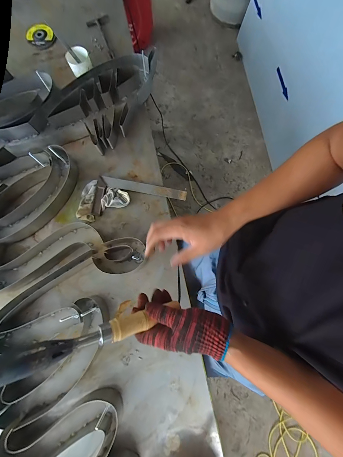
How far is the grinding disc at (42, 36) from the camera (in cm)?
71.1
